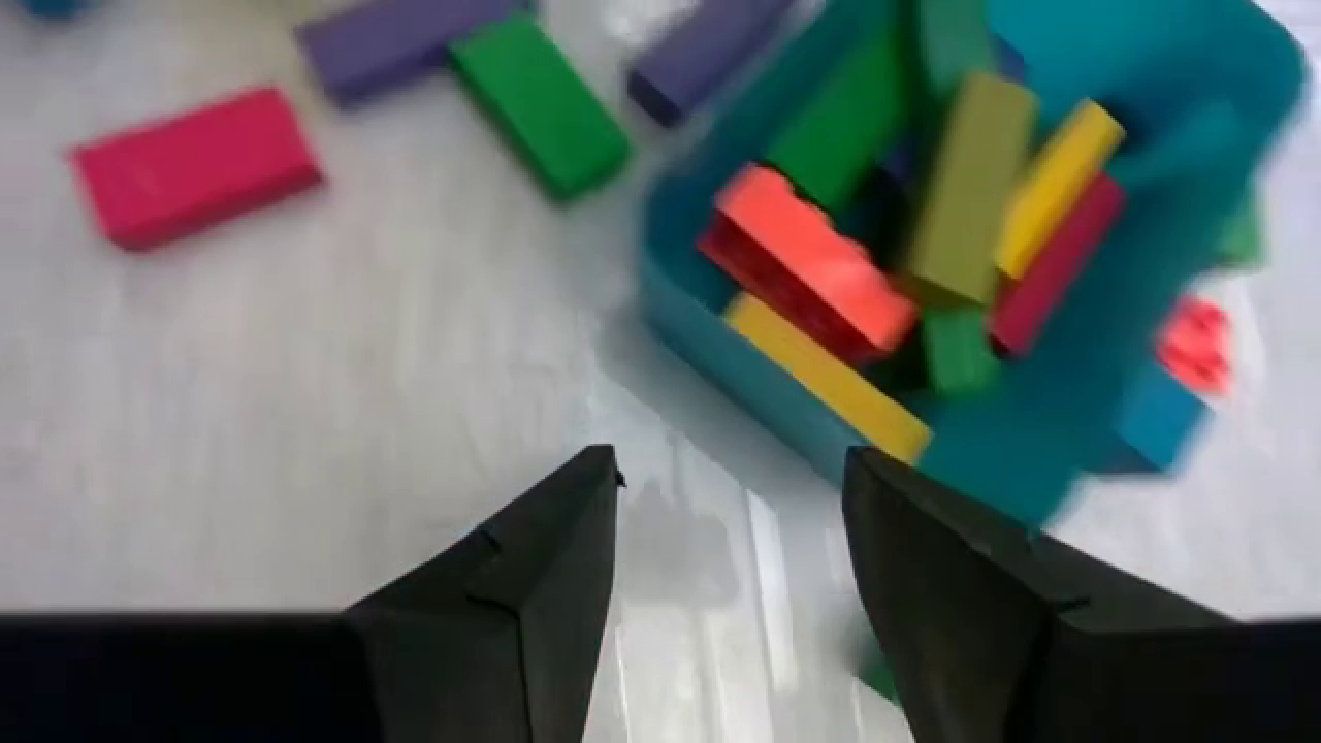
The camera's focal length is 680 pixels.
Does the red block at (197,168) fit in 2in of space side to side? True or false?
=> true
